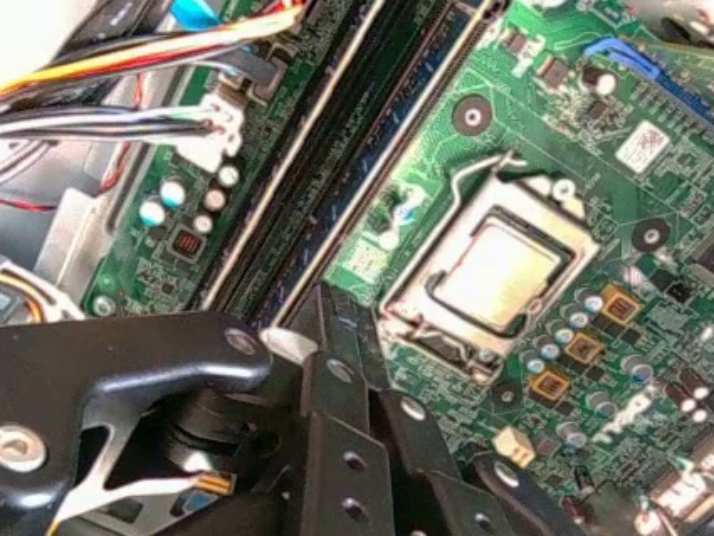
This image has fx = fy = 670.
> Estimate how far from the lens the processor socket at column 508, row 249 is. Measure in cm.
22.0 cm
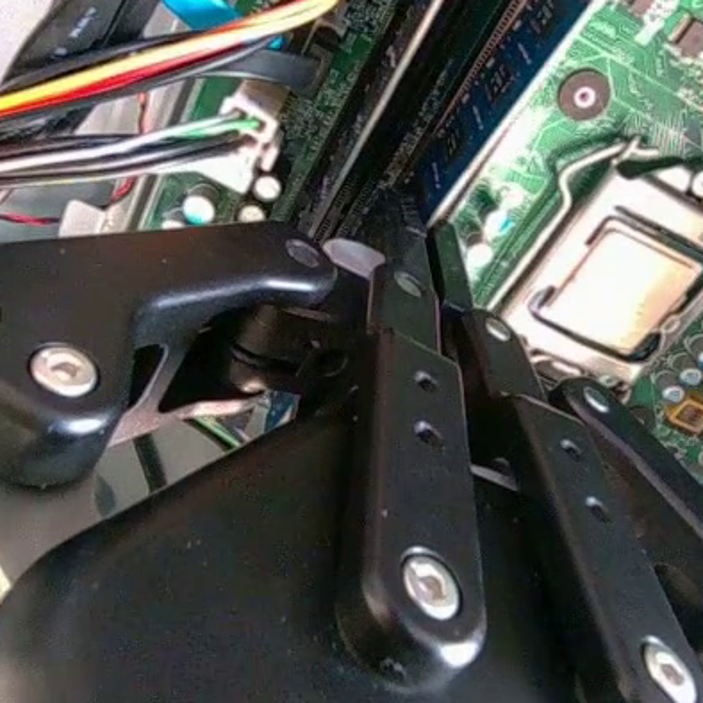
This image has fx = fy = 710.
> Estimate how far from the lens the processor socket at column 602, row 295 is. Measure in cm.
18.7 cm
